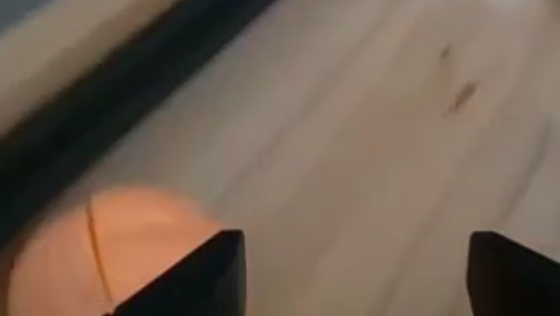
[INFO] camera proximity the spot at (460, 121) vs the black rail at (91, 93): The black rail at (91, 93)
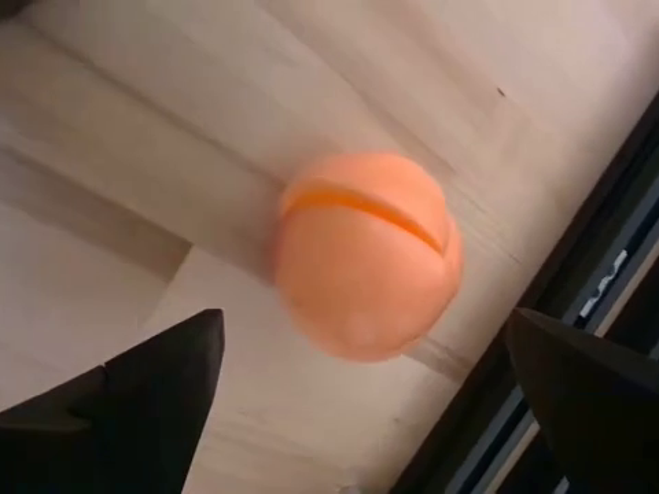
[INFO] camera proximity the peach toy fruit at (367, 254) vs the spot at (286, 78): The peach toy fruit at (367, 254)
